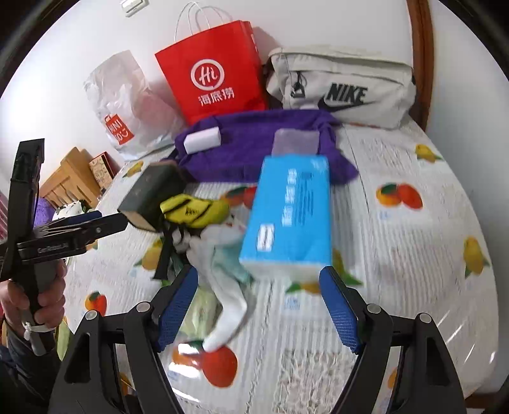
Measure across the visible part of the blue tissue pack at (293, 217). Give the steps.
Real span ≈ 8.5 cm
Opposite edges: (249, 217), (330, 218)
Span in the image = √((330 − 249)² + (218 − 217)²) = 81 px
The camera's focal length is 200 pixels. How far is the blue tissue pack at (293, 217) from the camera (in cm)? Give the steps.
Distance from the camera = focal length × real span / span in the image = 200 × 8.5 / 81 = 21.0 cm
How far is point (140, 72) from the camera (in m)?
0.338
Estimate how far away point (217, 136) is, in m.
0.397
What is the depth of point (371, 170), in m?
0.284
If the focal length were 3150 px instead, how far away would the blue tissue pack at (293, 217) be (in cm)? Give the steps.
Distance from the camera = focal length × real span / span in the image = 3150 × 8.5 / 81 = 330.6 cm
